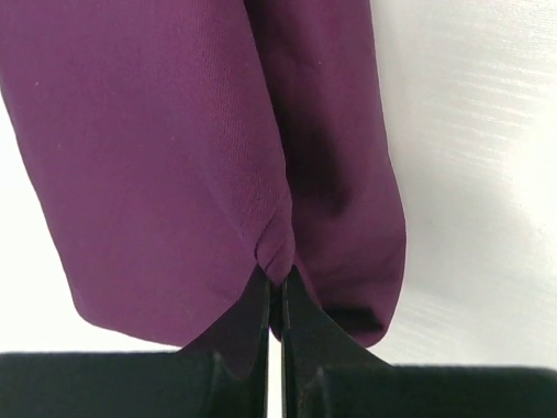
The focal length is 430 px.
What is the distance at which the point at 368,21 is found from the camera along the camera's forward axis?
162mm

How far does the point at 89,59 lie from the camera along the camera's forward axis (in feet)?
0.669

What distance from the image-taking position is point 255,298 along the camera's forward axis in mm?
114

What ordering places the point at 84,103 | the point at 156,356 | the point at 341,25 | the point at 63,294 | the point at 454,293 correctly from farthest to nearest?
the point at 63,294 > the point at 84,103 > the point at 454,293 > the point at 341,25 > the point at 156,356

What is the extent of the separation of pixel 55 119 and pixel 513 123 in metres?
0.218

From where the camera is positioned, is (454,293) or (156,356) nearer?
(156,356)

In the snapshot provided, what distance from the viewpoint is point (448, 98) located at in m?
0.171

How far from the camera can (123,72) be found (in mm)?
196

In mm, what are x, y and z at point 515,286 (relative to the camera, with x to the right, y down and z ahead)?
(99, 32, 175)

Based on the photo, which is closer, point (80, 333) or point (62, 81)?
point (62, 81)

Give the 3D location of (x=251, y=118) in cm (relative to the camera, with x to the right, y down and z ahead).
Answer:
(-0.9, -2.9, 14.1)

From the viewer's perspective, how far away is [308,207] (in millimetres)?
176

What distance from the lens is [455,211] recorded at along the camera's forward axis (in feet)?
0.591

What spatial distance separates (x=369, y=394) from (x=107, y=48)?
0.672 ft

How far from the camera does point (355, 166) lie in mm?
169

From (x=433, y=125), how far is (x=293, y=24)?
0.227ft

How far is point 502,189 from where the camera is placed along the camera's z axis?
6.68 inches

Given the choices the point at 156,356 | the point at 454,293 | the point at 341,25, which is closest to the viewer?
the point at 156,356

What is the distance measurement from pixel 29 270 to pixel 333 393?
370mm

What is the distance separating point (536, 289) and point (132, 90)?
0.639ft

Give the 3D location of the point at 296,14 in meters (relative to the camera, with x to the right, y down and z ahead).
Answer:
(0.006, -0.071, 0.159)

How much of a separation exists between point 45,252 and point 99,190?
12.7cm

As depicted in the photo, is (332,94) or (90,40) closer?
(332,94)
